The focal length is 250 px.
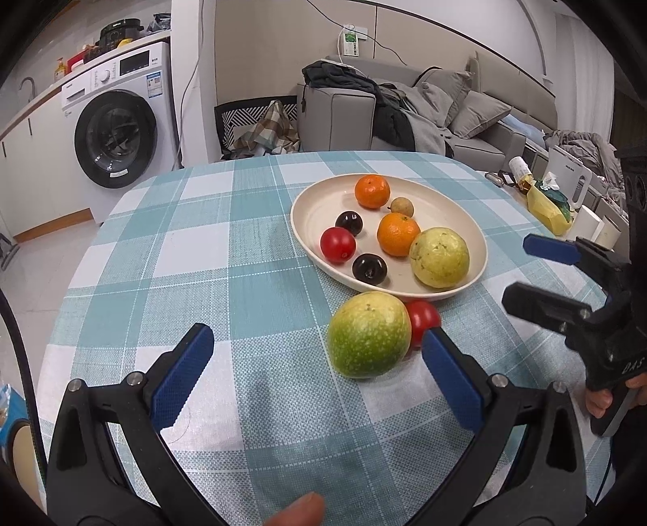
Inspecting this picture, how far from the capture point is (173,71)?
2.310 ft

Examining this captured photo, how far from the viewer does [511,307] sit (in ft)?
0.331

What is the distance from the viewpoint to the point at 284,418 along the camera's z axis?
11.8 centimetres

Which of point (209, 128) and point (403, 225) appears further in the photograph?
point (209, 128)

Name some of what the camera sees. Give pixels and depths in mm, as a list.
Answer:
- checked tablecloth [251, 251]: 225 mm
- red tomato [423, 320]: 141 mm
- plate [320, 202]: 272 mm

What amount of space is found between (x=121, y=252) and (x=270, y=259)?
0.177m

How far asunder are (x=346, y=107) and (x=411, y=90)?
0.586 m

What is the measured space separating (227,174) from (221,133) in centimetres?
125.8

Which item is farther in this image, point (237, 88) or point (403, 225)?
point (237, 88)

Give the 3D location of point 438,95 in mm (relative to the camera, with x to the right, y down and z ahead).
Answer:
(653, -842, 1020)

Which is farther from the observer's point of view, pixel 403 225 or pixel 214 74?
pixel 214 74

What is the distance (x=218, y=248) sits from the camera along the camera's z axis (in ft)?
0.741

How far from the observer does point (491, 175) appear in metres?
0.644

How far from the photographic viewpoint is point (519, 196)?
60.0cm

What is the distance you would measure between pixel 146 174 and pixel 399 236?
1.179m

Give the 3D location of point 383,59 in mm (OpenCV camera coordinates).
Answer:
(449, -1298, 1255)

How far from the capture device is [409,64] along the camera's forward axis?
1.284m

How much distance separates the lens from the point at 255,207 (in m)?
0.283
